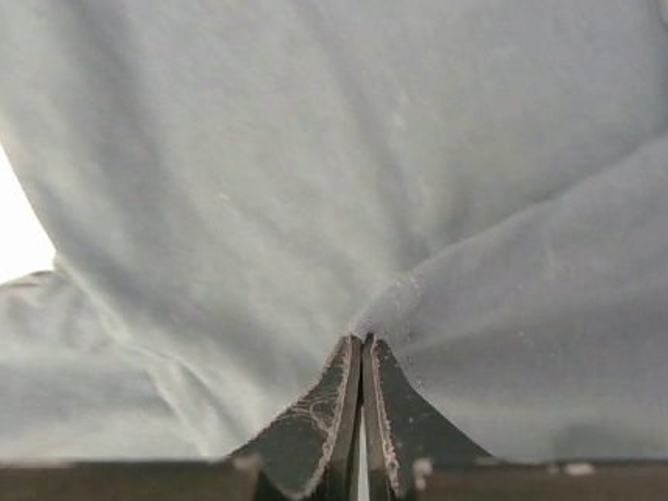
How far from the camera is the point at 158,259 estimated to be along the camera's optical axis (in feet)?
0.65

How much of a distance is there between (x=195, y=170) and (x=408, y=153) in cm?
6.6

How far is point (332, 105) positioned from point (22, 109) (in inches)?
3.92

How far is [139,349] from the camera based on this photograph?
0.665ft

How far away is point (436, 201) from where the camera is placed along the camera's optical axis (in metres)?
0.18

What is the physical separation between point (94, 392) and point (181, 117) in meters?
0.10

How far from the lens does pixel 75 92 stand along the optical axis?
0.19m

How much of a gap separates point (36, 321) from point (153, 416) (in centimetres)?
5.1

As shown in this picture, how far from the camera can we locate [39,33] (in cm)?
19.3

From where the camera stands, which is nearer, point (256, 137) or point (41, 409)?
point (256, 137)

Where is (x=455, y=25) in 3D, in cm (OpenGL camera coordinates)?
(3.4, 6.3, -17.0)

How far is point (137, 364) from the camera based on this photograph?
207 millimetres

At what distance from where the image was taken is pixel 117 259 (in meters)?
0.20

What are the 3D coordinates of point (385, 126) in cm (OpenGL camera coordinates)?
(1.5, 3.6, -17.9)

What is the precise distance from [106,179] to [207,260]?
4.1cm

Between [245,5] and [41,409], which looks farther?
[41,409]

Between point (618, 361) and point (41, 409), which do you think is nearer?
point (618, 361)

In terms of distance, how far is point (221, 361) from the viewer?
0.20 m

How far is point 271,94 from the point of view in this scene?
183mm

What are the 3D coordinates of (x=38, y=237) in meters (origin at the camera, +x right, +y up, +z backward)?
(-0.097, 0.004, -0.206)

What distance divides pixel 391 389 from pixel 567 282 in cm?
8.8
